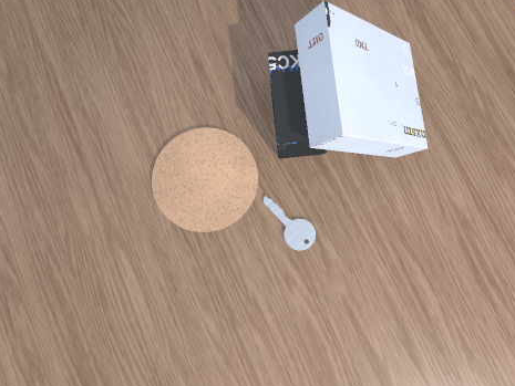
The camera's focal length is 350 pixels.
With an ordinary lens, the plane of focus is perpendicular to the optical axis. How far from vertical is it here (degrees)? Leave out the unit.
81
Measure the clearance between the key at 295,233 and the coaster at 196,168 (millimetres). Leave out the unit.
7
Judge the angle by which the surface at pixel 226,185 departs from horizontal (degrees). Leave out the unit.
0
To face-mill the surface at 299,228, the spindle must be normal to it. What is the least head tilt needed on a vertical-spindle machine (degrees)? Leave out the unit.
0
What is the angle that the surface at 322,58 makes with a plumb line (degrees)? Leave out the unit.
39
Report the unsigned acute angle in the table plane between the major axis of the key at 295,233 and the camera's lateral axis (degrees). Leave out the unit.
32
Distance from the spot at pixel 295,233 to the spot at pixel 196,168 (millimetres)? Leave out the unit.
101
